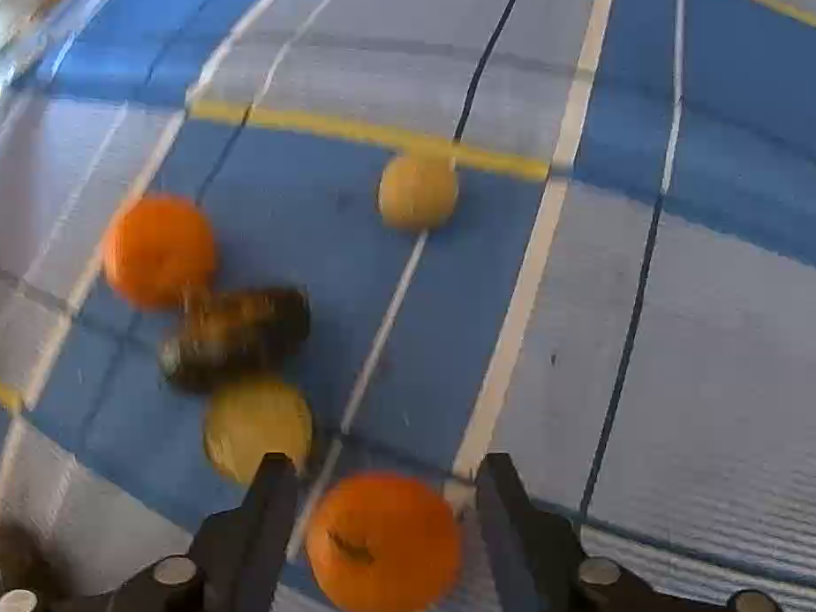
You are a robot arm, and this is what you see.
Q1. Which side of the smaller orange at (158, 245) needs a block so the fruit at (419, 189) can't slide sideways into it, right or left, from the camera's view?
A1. Right

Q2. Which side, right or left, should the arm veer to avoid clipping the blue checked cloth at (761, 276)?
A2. Left

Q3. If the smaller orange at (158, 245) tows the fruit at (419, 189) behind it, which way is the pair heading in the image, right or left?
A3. Left

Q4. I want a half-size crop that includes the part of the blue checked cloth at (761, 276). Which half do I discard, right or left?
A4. Left

